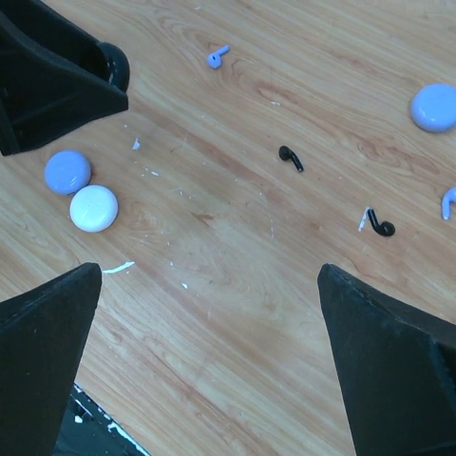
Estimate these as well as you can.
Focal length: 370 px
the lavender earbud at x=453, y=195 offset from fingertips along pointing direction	16.5cm
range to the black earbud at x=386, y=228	34.7cm
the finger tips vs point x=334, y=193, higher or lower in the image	lower
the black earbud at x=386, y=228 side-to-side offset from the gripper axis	15.9cm to the right
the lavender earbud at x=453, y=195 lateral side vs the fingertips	right
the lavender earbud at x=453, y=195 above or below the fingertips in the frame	above
